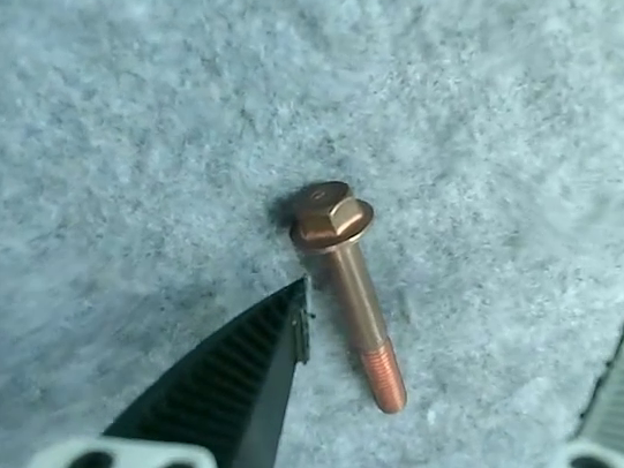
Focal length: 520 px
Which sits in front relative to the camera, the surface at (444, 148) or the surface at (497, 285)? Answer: surface at (444, 148)
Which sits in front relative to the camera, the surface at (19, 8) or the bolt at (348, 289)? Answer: surface at (19, 8)
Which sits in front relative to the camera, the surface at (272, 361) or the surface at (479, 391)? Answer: surface at (272, 361)
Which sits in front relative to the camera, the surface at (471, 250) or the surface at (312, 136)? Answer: surface at (312, 136)
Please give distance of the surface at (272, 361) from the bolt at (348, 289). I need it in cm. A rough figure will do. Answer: 3
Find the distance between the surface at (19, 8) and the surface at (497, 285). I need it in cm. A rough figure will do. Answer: 14
